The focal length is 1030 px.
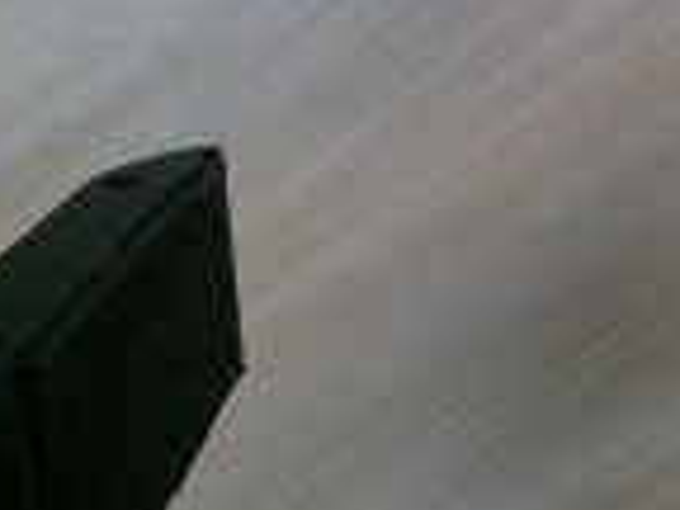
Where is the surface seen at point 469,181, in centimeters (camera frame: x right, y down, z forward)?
(1.9, -1.1, 15.1)

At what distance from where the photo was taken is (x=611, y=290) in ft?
0.483

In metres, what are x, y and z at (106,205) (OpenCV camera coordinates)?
(-0.020, -0.004, 0.095)

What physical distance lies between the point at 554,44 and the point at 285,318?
0.058 metres

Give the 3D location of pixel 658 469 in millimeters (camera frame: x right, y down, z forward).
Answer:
(48, 32, 149)

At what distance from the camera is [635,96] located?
0.470ft

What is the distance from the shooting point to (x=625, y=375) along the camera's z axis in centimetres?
14.8

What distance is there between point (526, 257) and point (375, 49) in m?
0.038

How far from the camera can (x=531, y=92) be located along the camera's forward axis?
0.147 metres

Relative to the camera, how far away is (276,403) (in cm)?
16.3

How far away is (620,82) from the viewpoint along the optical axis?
5.65 inches

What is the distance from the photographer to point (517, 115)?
148mm

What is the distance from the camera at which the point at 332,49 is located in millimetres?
154

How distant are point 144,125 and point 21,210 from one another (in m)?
0.024

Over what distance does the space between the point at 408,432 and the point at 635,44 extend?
6.7cm

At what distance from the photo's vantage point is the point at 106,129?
0.542 ft

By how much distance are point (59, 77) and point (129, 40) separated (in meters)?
0.013
